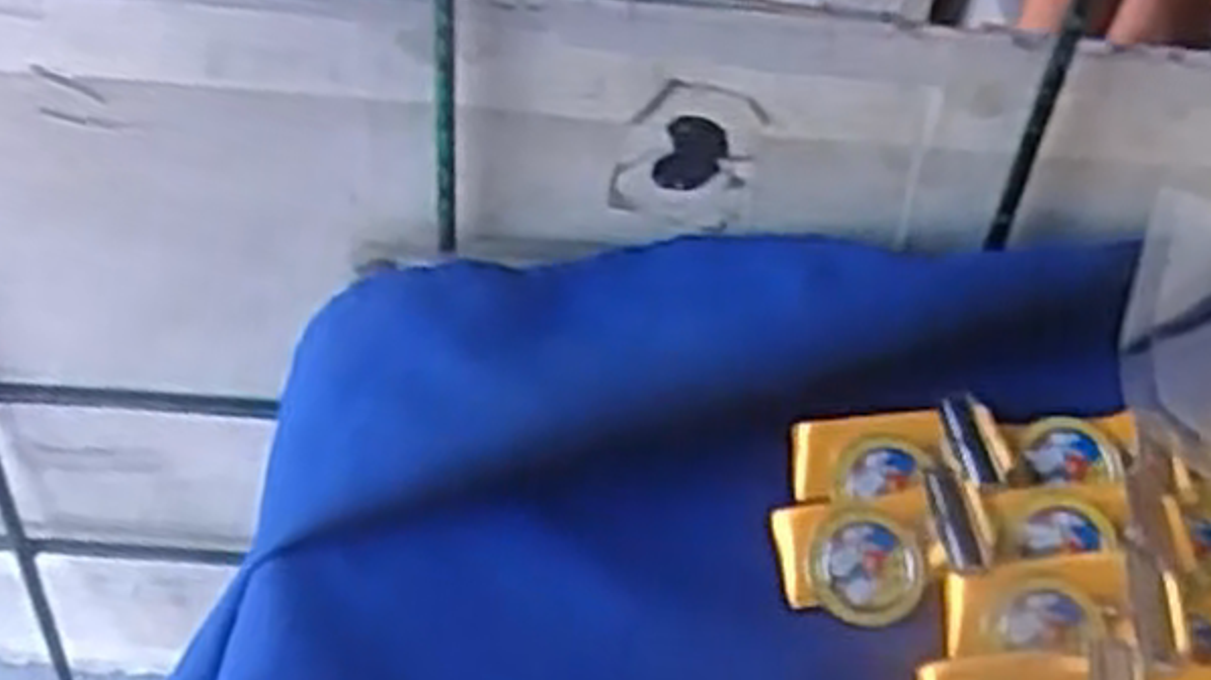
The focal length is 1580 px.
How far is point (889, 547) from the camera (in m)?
0.514
